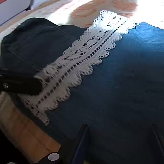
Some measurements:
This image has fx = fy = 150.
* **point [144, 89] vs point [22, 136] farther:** point [22, 136]
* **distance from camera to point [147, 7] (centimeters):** 36
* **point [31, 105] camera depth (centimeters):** 18
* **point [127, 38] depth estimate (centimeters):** 21
